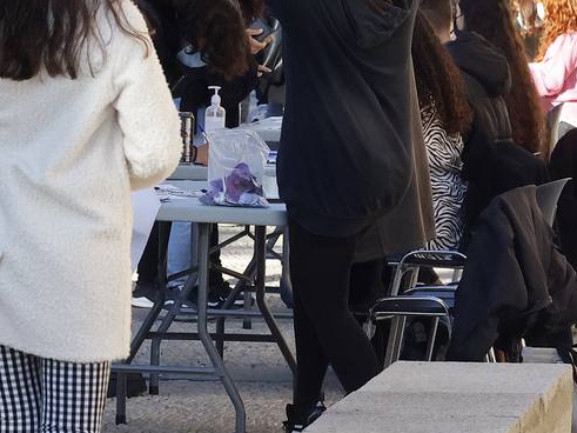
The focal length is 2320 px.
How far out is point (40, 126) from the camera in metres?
4.98

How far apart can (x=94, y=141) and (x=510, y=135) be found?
3.33 m

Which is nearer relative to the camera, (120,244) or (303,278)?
(120,244)

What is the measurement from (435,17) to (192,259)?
1882 millimetres

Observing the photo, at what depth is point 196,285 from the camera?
26.0 feet

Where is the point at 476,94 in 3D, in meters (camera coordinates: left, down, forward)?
(-0.65, -0.42, 8.04)

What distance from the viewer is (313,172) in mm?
6976

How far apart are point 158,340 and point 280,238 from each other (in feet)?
11.7

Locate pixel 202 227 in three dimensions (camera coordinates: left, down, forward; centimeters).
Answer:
(28, 4, 765)

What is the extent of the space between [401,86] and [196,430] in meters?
1.60

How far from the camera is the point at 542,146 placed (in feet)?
27.1

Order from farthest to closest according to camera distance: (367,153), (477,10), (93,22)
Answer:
(477,10) > (367,153) > (93,22)

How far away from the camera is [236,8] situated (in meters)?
9.31

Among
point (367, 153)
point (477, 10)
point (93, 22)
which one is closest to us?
point (93, 22)

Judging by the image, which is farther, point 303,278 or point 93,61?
point 303,278

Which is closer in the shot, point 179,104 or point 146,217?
point 146,217

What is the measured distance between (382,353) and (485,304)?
84 cm

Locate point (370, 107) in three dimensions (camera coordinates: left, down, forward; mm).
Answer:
(-247, -327, 6979)

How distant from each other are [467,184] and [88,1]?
11.0ft

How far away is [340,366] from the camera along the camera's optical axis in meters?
7.19

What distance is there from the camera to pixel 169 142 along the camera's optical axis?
5063 millimetres

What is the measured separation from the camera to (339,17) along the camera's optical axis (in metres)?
6.88

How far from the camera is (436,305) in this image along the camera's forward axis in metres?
7.39
